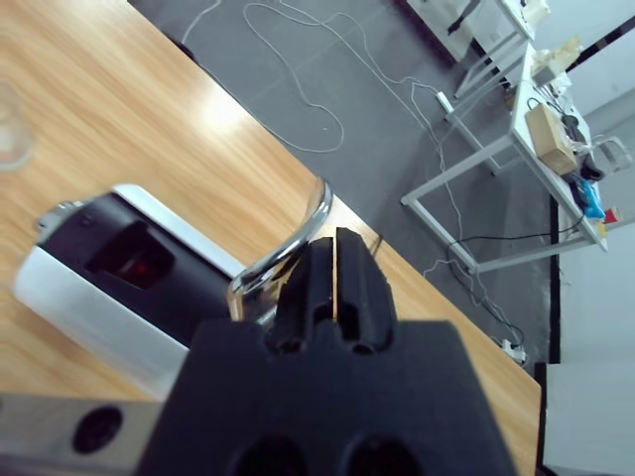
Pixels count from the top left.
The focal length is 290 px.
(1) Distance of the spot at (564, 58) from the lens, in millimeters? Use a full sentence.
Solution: The camera is separated from the spot at (564, 58) by 1673mm.
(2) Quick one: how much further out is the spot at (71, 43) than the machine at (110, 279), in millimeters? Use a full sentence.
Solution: The depth of the spot at (71, 43) minus the depth of the machine at (110, 279) comes out to 237mm.
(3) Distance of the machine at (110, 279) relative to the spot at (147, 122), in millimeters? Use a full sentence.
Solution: The distance from the spot at (147, 122) to the machine at (110, 279) is 361mm.
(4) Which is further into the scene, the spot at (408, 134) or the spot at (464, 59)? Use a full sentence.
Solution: In terms of distance to the camera, between the spot at (408, 134) and the spot at (464, 59) the larger belongs to the spot at (464, 59).
